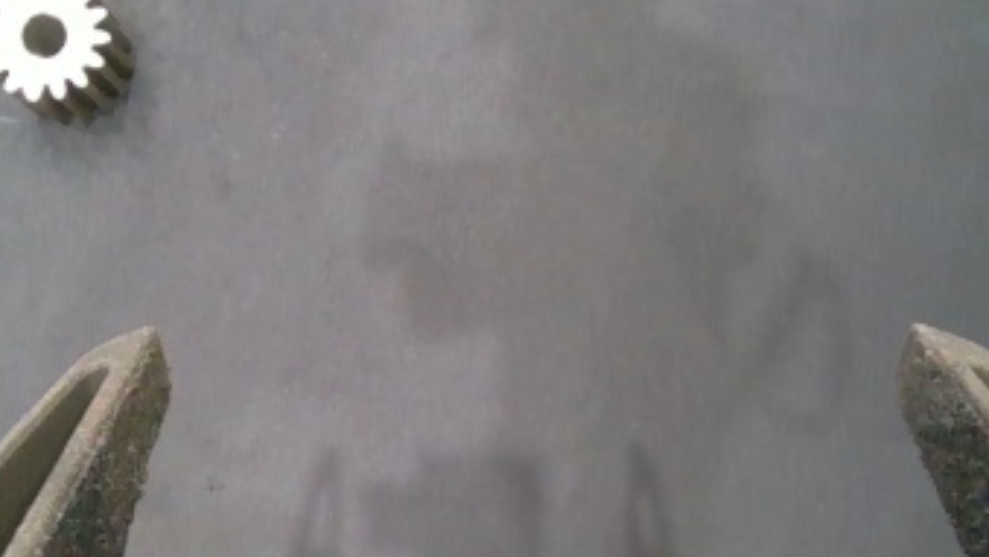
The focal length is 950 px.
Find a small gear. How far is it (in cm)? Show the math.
Location: (59, 51)
Edges: (4, 90), (105, 10)
Size in the image = sqrt((105 - 4)^2 + (90 - 10)^2) = 129 px
Physical size: about 4.1 cm
Depth = focal length * physical size / size in the image = 950 * 4.1 / 129 = 30.2 cm
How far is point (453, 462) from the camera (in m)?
0.323
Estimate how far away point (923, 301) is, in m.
0.325
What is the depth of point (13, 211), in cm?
32.7
